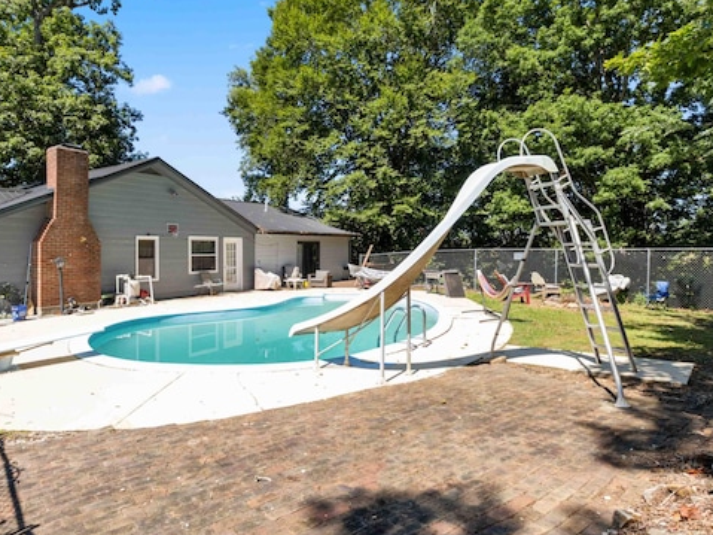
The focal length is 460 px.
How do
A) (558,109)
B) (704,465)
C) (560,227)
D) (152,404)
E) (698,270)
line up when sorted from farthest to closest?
1. (558,109)
2. (698,270)
3. (560,227)
4. (152,404)
5. (704,465)

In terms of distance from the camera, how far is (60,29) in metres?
22.8

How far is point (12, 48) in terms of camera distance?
19.8 metres

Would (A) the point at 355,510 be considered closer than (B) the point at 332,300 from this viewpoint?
Yes

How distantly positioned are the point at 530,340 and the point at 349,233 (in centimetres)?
1488

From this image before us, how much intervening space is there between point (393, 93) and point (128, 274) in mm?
15975

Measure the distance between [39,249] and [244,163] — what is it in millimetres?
19889

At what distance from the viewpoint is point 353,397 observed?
18.5ft

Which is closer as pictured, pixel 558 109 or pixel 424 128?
pixel 558 109

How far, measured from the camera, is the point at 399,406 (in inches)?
205

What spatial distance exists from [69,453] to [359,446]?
2.49 m

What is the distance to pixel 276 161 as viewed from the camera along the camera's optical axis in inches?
1078

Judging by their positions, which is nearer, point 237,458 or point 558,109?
point 237,458

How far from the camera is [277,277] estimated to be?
1878 cm

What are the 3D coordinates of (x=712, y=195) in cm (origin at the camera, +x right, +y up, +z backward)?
(1244, 254, -1758)

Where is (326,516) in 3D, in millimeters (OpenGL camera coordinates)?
(-198, -1559, -2923)

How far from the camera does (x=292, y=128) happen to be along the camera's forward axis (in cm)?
2646

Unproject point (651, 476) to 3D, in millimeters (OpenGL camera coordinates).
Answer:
(2088, -1490, -3559)

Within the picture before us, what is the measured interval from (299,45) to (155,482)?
27692 millimetres

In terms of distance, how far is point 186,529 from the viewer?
2.72m

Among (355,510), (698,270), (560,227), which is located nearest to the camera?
(355,510)

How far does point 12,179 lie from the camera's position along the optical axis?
20.8 meters

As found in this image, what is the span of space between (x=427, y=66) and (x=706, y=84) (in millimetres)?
20584
